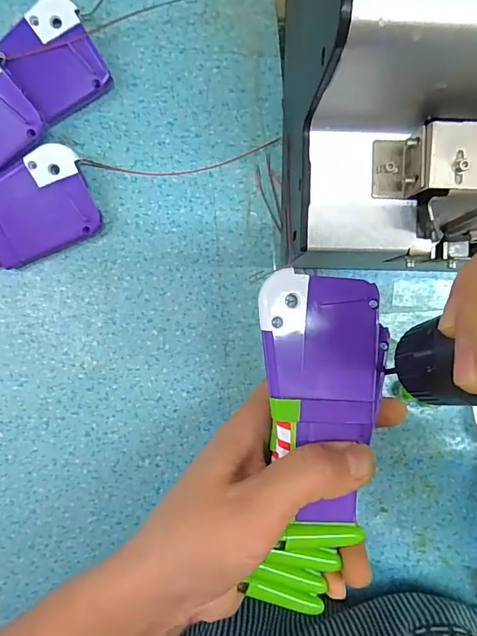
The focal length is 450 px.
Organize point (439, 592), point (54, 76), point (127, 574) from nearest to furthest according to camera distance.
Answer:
1. point (127, 574)
2. point (54, 76)
3. point (439, 592)

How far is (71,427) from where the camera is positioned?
0.907 feet

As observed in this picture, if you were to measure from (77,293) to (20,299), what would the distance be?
0.035 m

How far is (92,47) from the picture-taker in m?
0.256

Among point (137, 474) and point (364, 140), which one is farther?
point (137, 474)

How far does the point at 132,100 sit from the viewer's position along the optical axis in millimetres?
273

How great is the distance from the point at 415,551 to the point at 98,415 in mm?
212

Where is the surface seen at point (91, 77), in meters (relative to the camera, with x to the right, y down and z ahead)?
(-0.084, -0.136, 0.257)

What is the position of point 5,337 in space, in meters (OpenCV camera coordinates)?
(-0.141, 0.012, 0.274)

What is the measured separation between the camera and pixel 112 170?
0.898 ft

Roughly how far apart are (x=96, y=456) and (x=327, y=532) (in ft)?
0.485

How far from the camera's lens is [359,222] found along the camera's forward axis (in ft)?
0.649

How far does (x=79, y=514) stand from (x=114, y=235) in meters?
0.172

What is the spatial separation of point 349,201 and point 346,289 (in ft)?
0.126

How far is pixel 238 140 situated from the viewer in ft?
0.900

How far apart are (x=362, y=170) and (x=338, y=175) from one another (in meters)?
0.011

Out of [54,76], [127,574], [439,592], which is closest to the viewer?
[127,574]

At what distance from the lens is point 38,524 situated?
277 millimetres

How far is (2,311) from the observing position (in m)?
0.274

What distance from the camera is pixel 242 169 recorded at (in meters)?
0.275

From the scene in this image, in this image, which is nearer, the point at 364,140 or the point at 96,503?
the point at 364,140

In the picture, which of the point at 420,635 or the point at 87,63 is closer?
the point at 420,635

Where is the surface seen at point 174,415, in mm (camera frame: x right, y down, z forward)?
(-39, 60, 278)
